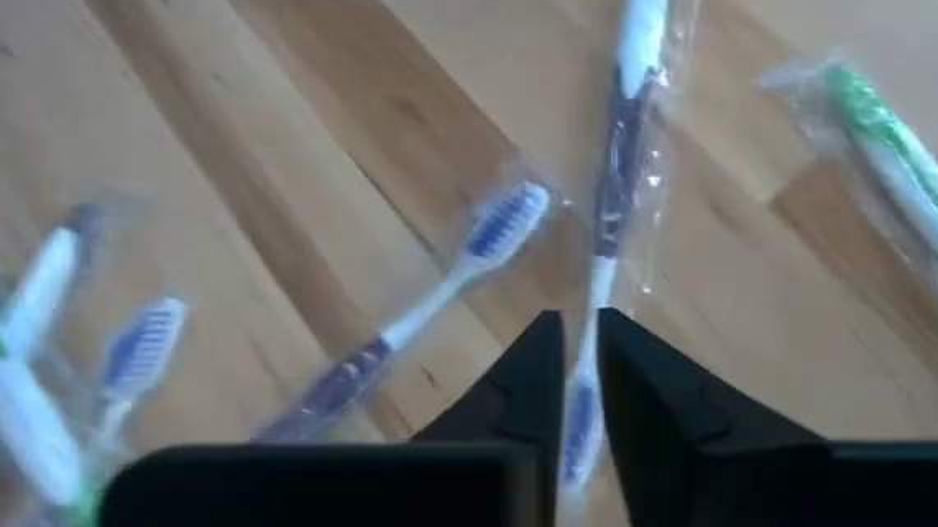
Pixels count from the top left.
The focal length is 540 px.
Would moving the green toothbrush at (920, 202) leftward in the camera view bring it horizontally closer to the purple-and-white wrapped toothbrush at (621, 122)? yes
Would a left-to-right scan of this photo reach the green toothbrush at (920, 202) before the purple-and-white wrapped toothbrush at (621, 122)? no
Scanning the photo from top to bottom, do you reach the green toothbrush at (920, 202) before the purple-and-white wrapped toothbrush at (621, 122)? no
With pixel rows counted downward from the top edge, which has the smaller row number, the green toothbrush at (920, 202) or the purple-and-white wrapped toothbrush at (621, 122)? the purple-and-white wrapped toothbrush
